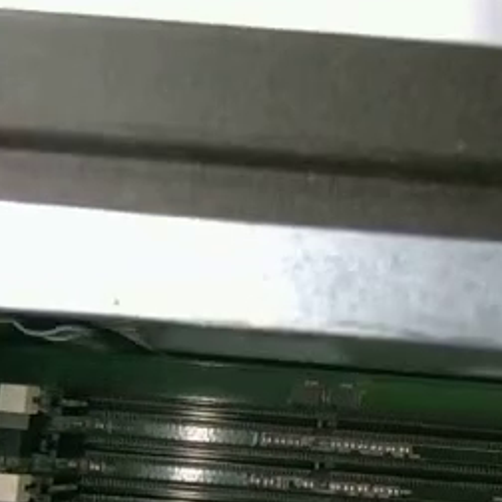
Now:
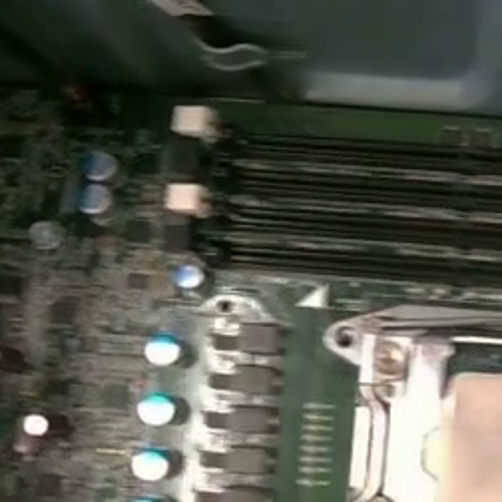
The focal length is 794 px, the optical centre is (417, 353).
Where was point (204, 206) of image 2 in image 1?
[30, 492]
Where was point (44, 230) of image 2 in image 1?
out of view
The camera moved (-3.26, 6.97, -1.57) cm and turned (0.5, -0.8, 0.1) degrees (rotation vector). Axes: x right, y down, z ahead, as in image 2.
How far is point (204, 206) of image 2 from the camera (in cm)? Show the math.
Match in image 1: (30, 492)
Lens distortion: small
Corrected for the turn = (30, 492) rotated by (-0.5, 0.8, -0.1) degrees = (43, 499)
Disparity in y = 499 - 206 = 293 px
Pixels from centre = 499 - 353 = 146 px
Depth = (focal length * move down - pixels from centre * move ahead) / disparity = (794 * 6.97 - 146 * (-1.57)) / 293 = (5534.18 - (-229.22)) / 293 = 5763.4 / 293 = 19.7 cm
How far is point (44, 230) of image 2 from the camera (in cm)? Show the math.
Match in image 1: out of view, so can't triangulate
Depth by eye ≈ 20.8 cm
